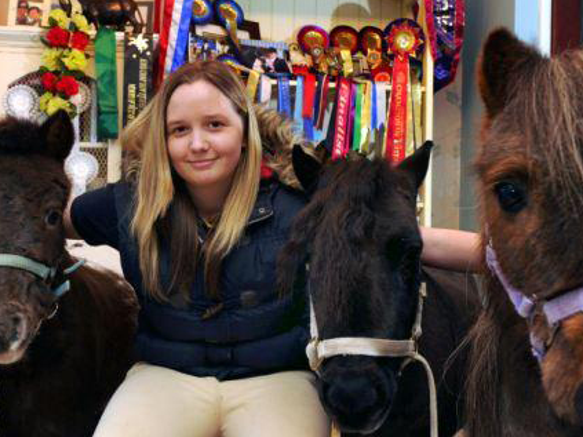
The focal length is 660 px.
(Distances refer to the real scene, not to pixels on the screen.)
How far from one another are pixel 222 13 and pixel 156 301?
2332mm

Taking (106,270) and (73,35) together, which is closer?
(106,270)

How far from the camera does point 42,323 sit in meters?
1.89

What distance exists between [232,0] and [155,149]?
2.22m

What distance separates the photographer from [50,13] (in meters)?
3.41

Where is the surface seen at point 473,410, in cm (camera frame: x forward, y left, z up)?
(130, -36, -38)

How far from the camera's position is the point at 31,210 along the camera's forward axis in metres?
1.76

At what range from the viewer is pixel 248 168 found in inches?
75.0

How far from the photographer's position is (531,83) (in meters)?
1.11

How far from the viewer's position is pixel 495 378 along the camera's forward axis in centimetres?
124

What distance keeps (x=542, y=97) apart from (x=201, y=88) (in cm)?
105

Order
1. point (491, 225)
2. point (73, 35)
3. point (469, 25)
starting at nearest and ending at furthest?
1. point (491, 225)
2. point (73, 35)
3. point (469, 25)

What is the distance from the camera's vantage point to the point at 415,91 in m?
3.66

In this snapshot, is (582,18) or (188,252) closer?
(188,252)

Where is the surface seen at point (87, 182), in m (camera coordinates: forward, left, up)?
(3.44, 1.08, 0.19)

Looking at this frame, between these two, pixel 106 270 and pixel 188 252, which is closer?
pixel 188 252

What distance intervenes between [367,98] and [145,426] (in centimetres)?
245

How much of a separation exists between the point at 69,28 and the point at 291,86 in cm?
120

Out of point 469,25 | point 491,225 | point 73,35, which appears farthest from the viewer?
point 469,25

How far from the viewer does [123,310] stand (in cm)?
240

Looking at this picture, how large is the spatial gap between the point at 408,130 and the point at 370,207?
227 centimetres

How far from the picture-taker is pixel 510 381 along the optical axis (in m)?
1.18

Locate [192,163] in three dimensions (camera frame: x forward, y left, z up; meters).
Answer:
(1.85, 0.28, 0.16)
